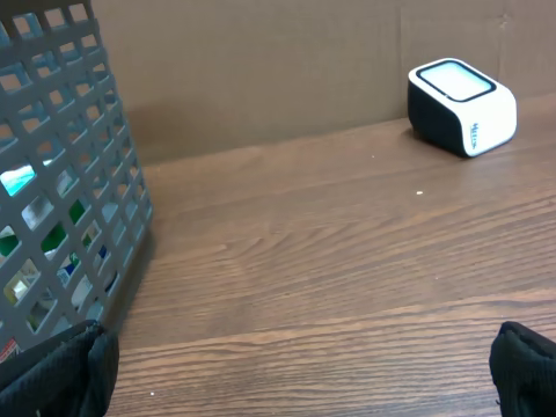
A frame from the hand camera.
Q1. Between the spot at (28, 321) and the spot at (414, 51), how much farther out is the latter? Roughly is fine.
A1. Taking the spot at (28, 321) as the reference, the spot at (414, 51) is farther away by 34 centimeters.

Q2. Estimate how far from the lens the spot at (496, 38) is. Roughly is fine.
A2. The estimated depth of the spot at (496, 38) from the camera is 53 centimeters.

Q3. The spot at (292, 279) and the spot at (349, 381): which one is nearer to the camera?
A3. Of the two, the spot at (292, 279) and the spot at (349, 381), the one nearest the camera is the spot at (349, 381).

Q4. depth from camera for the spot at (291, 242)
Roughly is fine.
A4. The camera depth at the spot at (291, 242) is 39 centimeters.

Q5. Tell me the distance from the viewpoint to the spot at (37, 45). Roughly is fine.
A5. The spot at (37, 45) appears at a camera distance of 25 centimeters.

